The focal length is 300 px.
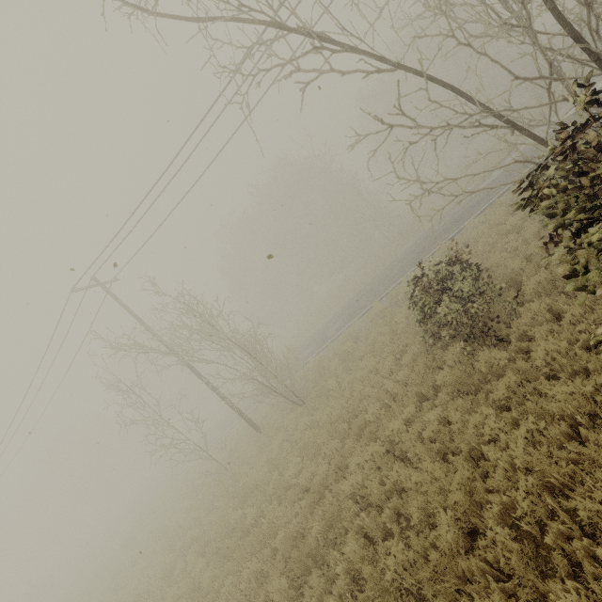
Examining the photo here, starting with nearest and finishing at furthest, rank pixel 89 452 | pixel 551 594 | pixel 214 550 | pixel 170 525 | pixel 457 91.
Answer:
pixel 551 594, pixel 457 91, pixel 214 550, pixel 170 525, pixel 89 452

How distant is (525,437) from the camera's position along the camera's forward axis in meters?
4.99

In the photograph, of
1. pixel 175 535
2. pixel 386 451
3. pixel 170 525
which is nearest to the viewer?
pixel 386 451

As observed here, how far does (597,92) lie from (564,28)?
212 cm

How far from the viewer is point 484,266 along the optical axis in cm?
1022

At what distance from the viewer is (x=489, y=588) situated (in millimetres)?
3947

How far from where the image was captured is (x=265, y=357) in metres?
13.5

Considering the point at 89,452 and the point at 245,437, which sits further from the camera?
the point at 89,452

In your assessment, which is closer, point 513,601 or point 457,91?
point 513,601

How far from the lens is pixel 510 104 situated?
1009cm

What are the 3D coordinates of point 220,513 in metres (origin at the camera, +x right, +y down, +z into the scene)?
(-3.24, 8.54, 12.12)

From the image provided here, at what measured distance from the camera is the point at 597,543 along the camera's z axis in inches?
141

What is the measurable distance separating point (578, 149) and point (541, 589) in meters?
5.41

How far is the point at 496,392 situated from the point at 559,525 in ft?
7.49

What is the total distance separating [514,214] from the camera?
11.2 metres

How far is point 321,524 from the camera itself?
6906 millimetres

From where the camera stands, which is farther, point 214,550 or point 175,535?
point 175,535

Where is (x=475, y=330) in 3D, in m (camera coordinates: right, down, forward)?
(4.82, 0.82, 8.31)
